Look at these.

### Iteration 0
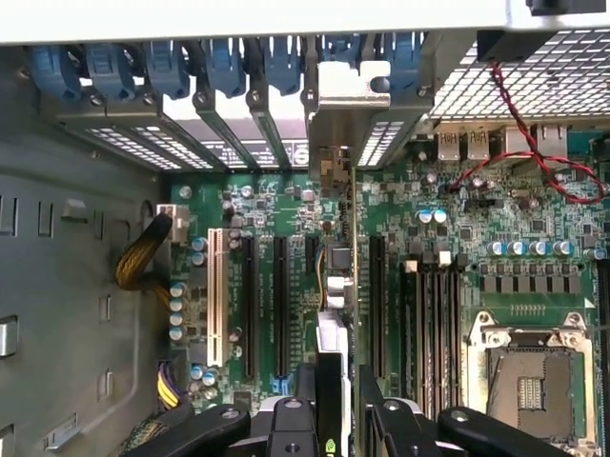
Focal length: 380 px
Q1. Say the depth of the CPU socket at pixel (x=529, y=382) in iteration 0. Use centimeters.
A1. 23.3


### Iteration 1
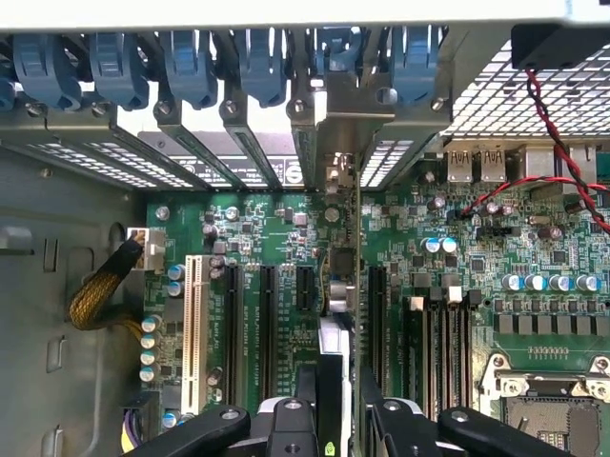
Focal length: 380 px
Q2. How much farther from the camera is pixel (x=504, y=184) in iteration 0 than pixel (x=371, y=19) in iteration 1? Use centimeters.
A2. 17.1

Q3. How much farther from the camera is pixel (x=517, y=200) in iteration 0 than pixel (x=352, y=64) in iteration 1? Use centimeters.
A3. 13.6

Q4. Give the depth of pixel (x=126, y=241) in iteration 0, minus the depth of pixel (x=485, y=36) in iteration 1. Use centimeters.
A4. 11.6

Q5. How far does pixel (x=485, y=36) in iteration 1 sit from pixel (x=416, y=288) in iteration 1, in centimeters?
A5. 14.4

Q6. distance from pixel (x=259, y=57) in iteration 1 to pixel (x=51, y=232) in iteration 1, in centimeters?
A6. 12.2

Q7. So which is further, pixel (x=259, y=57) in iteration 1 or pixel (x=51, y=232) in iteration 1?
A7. pixel (x=51, y=232) in iteration 1

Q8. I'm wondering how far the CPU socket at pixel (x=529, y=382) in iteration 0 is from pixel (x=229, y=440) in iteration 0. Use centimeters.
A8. 21.7

